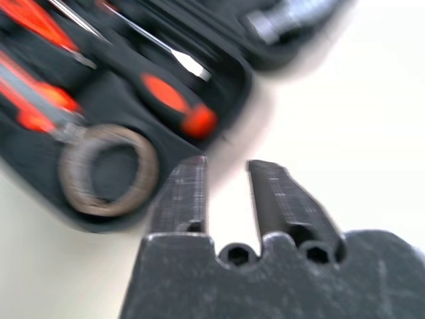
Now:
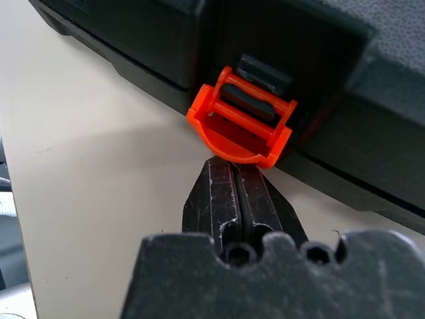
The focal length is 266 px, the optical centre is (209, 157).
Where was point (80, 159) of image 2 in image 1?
out of view
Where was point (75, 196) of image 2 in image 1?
out of view
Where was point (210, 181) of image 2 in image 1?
on the gripper
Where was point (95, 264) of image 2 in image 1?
out of view
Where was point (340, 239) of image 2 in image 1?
on the gripper
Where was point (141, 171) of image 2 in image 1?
out of view
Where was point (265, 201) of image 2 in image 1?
on the gripper
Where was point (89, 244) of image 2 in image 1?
out of view
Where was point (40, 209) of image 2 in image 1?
out of view
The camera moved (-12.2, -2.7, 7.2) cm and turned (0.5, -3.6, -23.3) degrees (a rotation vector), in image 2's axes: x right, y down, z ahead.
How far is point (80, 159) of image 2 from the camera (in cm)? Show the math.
Same point in image 1: out of view, so can't triangulate
Depth by eye ≈ 10.7 cm
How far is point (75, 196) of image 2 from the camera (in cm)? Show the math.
Same point in image 1: out of view, so can't triangulate
Depth by eye ≈ 10.2 cm
